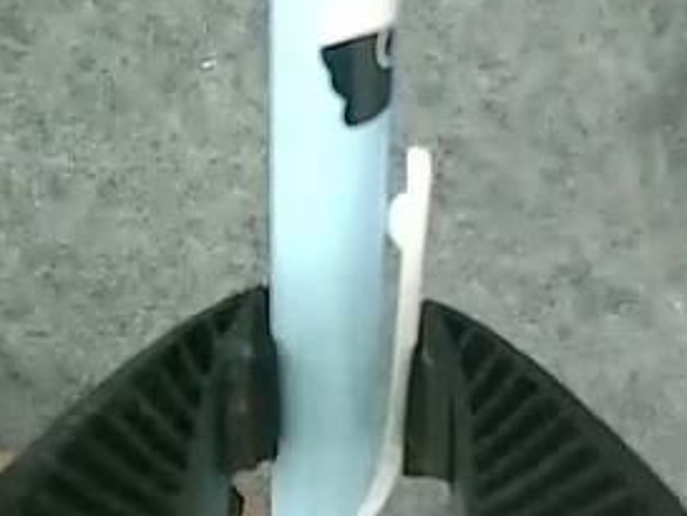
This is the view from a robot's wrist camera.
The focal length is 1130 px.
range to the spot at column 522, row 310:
23.4 cm
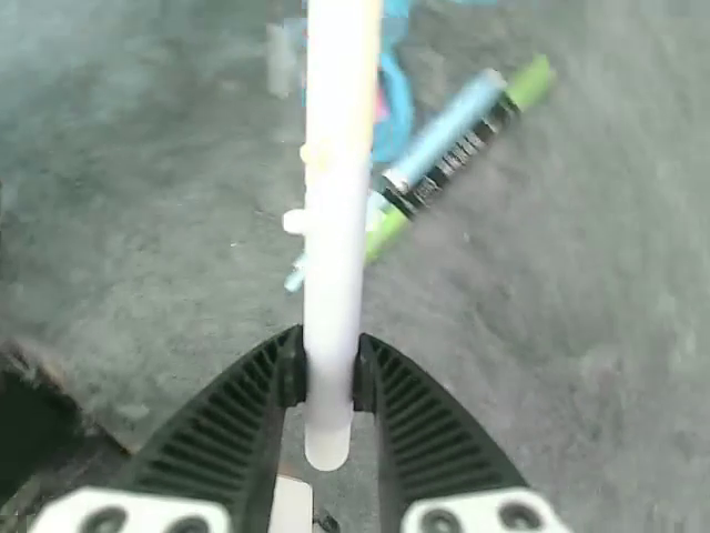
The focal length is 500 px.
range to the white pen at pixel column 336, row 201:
10.3 cm
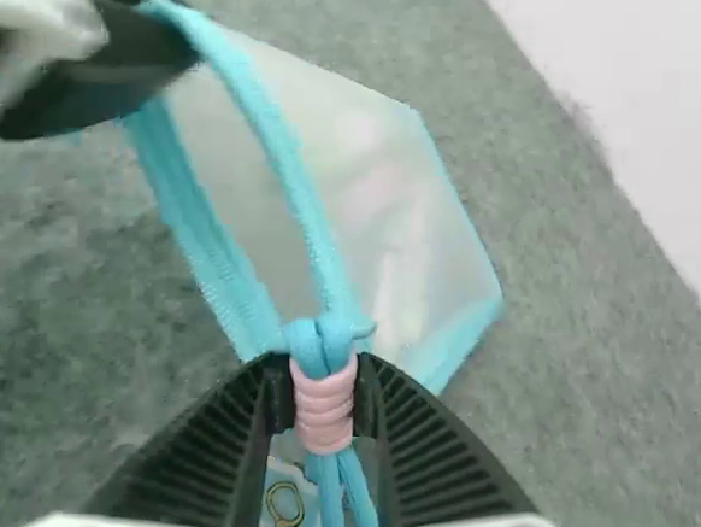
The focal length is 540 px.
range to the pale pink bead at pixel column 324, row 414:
12.4 cm
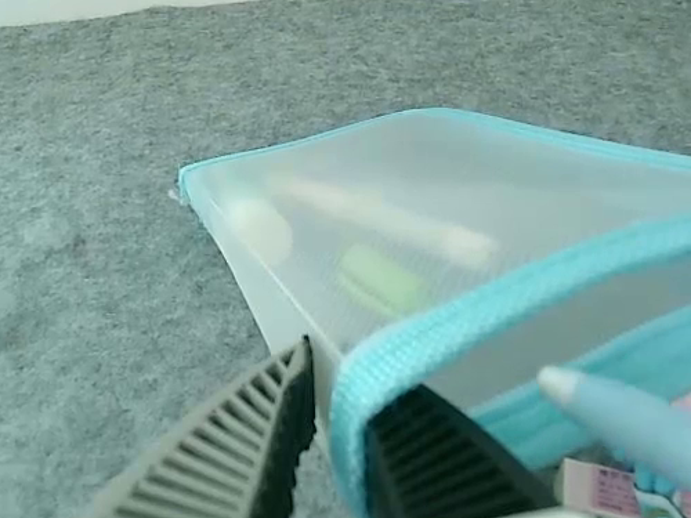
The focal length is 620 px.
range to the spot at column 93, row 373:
24.4 cm
